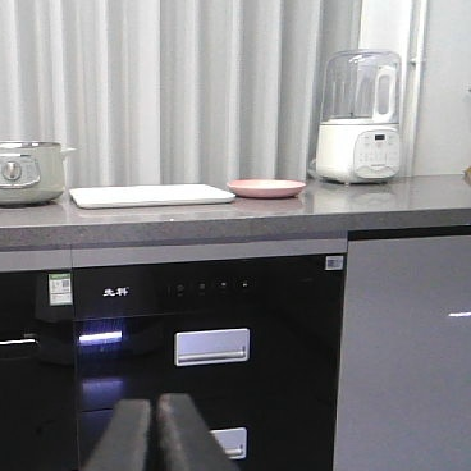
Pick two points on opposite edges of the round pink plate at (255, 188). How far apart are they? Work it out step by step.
Physical size ≈ 17.6 cm
Endpoints: (229, 188), (302, 188)
Size in the image = 302 - 229 = 73 px
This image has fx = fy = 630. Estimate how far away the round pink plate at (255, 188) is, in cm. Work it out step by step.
Distance from the camera = focal length · physical size / size in the image = 630 · 17.6 / 73 = 151.9 cm
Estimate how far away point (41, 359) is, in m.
1.29
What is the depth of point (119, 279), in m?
1.27
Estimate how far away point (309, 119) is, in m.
1.93
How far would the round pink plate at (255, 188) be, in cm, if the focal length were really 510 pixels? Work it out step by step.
Distance from the camera = focal length · physical size / size in the image = 510 · 17.6 / 73 = 123.0 cm
